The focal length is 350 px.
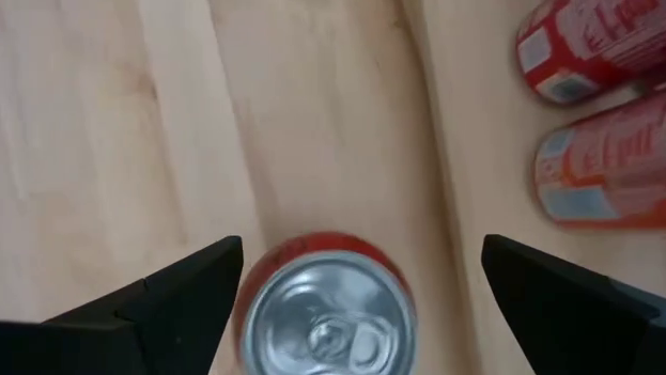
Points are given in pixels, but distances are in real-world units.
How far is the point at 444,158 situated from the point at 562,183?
2.40 inches

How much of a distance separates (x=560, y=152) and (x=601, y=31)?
0.188ft

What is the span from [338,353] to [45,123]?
0.752 ft

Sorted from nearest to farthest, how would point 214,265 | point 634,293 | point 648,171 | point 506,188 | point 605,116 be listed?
1. point 634,293
2. point 214,265
3. point 648,171
4. point 605,116
5. point 506,188

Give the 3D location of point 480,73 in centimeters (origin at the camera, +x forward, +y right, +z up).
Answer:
(20.4, 8.8, 6.8)

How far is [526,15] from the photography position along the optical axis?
0.212 meters

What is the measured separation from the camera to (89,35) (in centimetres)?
22.3

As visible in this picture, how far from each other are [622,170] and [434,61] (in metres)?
0.110

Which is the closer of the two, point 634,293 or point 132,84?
point 634,293

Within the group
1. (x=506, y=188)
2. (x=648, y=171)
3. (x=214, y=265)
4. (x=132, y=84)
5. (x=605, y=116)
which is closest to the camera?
(x=214, y=265)

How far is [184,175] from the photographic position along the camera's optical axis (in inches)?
8.66

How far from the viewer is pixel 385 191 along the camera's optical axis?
0.769 feet

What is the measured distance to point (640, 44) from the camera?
14.2 cm

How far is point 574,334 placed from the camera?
7.1 cm

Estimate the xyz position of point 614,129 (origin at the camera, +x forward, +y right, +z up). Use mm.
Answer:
(149, 123, 25)

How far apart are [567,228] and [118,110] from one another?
10.94 inches

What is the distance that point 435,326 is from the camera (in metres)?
0.228

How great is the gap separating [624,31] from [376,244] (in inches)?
6.45

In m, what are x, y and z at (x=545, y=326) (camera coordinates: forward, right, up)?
(0.079, 0.049, -0.032)

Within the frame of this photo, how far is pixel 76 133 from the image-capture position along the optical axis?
0.706 feet

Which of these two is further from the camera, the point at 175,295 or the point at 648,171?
the point at 648,171

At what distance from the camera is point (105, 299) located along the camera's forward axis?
65 mm
